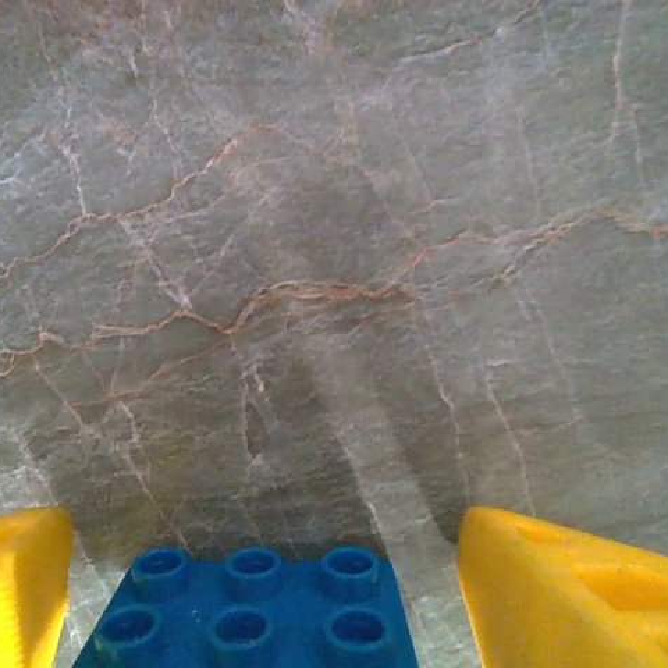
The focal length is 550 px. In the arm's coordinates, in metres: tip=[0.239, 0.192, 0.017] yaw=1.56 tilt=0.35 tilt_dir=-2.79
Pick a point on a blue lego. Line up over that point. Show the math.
Blue lego: at (248, 611)
Spot straight below the gripper: (266, 534)
Error right in the picture ≈ 0.000 m
Error up in the picture ≈ -0.003 m
Picture right, in the arm's axes = (cos(yaw), sin(yaw)) = (cos(1.56), sin(1.56)) = (0.011, 1.000)
Picture up, in the arm's axes = (-sin(yaw), cos(yaw)) = (-1.000, 0.011)
Move = error right × picture right + error up × picture up = 0.000 × (0.011, 1.000) + (-0.003) × (-1.000, 0.011) = (0.003, 0.000) m
Target = tip + move = (0.239, 0.192) + (0.003, 0.000) = (0.242, 0.192) m
Distance to move = √(0.003² + 0.000²) = 0.003 m
Already lined up (within 0.02 m)? 0.003 < 0.02, so yes
